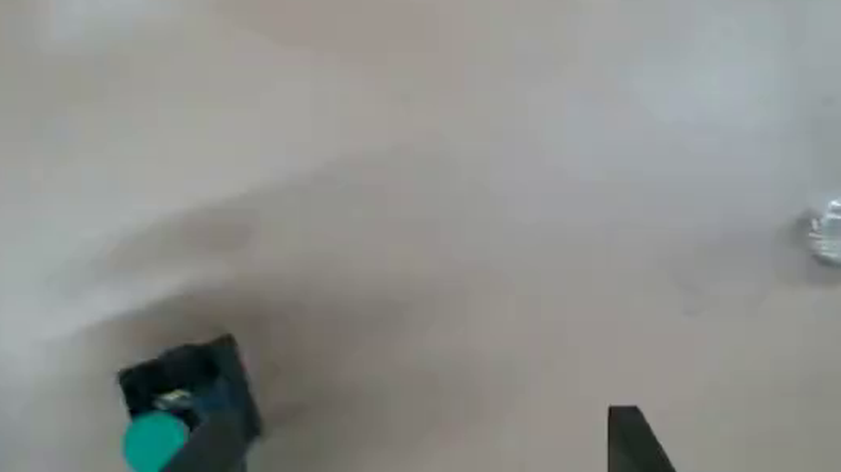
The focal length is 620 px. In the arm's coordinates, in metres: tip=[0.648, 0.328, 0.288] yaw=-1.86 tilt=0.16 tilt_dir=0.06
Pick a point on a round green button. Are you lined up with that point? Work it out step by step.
Round green button: pixel (157, 432)
Where the gripper would land: (477, 286)
Gap right in the image ≈ -0.193 m
Gap up in the image ≈ -0.083 m
Image right, in the arm's axes = (cos(yaw), sin(yaw)) = (cos(-1.86), sin(-1.86)) = (-0.285, -0.958)
Image up, in the arm's axes = (-sin(yaw), cos(yaw)) = (0.958, -0.285)
Move = gap right · image right + gap up · image up = -0.193 · (-0.285, -0.958) + (-0.083) · (0.958, -0.285) = (-0.025, 0.209) m
New position = tip + move = (0.648, 0.328) + (-0.025, 0.209) = (0.623, 0.537) m
Length of the move = √((-0.025)² + 0.209²) = 0.210 m
Lined up (within 0.02 m)? 0.210 ≥ 0.02, so no
